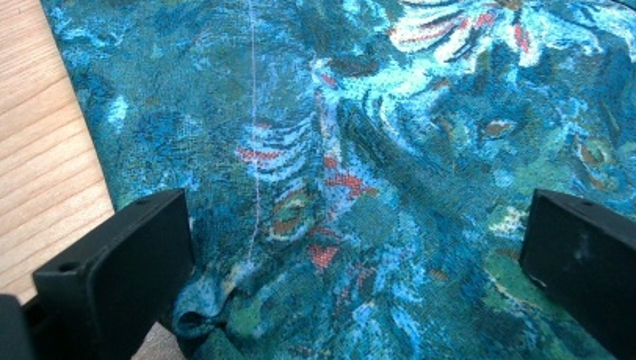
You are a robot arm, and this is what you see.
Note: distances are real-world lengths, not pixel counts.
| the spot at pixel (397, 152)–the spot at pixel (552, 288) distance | 2 inches |
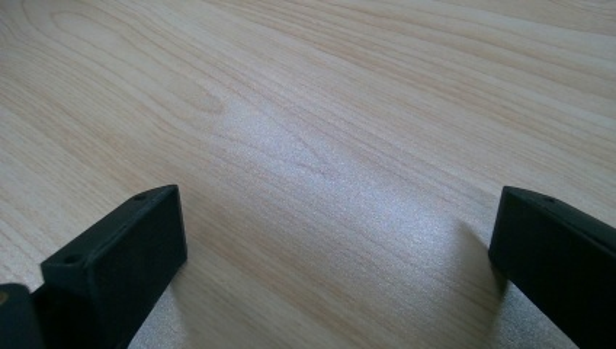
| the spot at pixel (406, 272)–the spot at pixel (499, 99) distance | 3 inches |
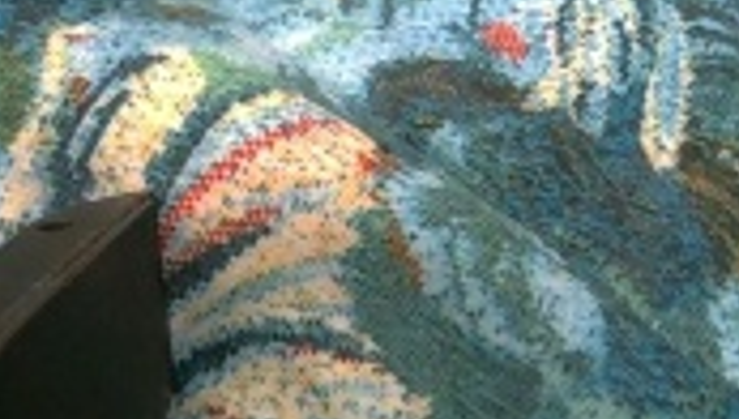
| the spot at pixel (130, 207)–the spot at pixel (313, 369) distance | 1 inch |
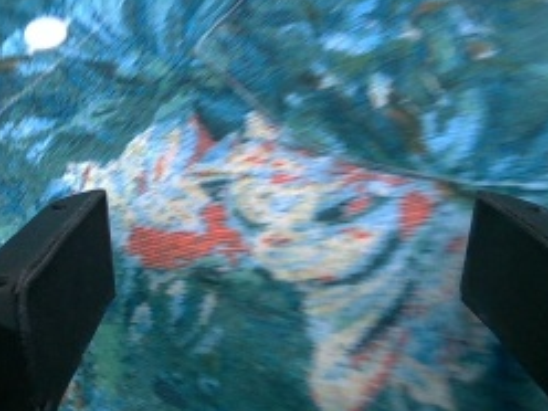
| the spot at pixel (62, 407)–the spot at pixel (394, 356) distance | 3 inches |
